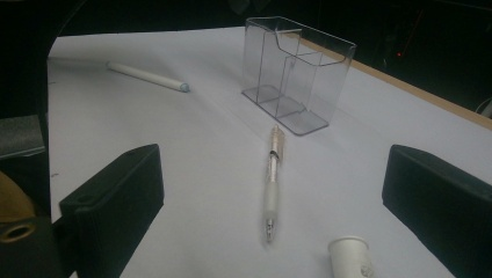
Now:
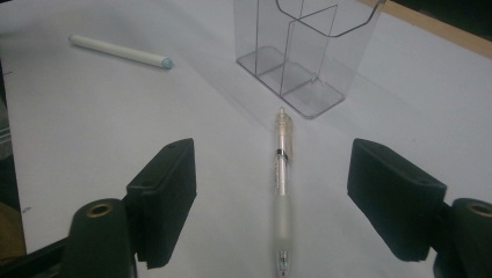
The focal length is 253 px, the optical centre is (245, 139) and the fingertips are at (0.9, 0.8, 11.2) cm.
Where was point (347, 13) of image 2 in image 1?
[329, 56]
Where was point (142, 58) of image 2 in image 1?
[163, 82]
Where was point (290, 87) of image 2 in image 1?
[284, 113]
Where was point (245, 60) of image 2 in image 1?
[249, 92]
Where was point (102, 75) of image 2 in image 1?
[130, 91]
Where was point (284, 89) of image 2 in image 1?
[279, 114]
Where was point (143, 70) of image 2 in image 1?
[164, 91]
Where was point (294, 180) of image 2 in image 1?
[282, 175]
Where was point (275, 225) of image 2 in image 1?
[265, 202]
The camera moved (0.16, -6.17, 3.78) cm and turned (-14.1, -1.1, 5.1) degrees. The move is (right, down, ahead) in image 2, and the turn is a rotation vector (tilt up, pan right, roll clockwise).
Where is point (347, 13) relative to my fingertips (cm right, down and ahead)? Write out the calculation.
Same point in image 1: (329, 56)
Lens distortion: small
With the camera's turn undone = (329, 56) rotated by (14.1, 1.1, -5.1) degrees = (334, -30)
Shift in y = -30 - 13 = -43 px
Pixels from centre = -30 - 139 = -169 px
Depth = (focal length * move down - pixels from centre * move ahead) / shift = (253 * (-6.17) - (-169) * 3.78) / (-43) = (-1561.01 - (-638.82)) / (-43) = -922.19 / (-43) = 21.4 cm
Right of the camera: about 8.7 cm
Down from the camera: about -10.8 cm
From the fingertips = (right, down, depth) - fingertips = (8.7, -10.8, 21.4) - (0.9, 0.8, 11.2) = (7.8, -11.6, 10.2) cm
Between the fingers? no
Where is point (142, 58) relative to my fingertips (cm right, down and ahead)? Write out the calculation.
Same point in image 1: (163, 82)
Lens distortion: small
With the camera's turn undone = (163, 82) rotated by (14.1, 1.1, -5.1) degrees = (153, 20)
Shift in y = 20 - 58 = -38 px
Pixels from centre = 20 - 139 = -119 px
Depth = (focal length * move down - pixels from centre * move ahead) / shift = (253 * (-6.17) - (-119) * 3.78) / (-38) = (-1561.01 - (-449.82)) / (-38) = -1111.19 / (-38) = 29.2 cm
Right of the camera: about -12.0 cm
Down from the camera: about -9.5 cm
From the fingertips = (right, down, depth) - fingertips = (-12.0, -9.5, 29.2) - (0.9, 0.8, 11.2) = (-12.9, -10.3, 18.0) cm
Between the fingers? no
